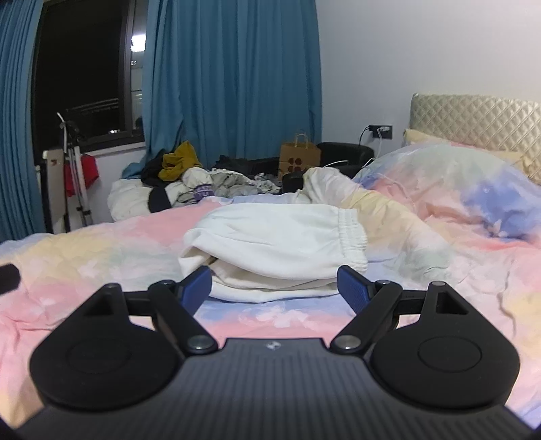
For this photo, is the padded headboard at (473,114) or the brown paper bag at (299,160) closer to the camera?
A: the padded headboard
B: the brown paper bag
A
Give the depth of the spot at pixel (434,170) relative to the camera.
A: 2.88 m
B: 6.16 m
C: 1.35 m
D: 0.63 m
D
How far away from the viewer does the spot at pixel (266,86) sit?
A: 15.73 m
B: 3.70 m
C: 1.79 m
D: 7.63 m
C
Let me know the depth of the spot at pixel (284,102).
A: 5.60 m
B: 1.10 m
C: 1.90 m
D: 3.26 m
C
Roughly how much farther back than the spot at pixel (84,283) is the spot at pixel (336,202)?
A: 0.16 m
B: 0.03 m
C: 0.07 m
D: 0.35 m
D
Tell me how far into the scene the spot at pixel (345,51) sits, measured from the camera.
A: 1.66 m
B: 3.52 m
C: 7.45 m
A
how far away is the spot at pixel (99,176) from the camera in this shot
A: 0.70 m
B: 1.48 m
B
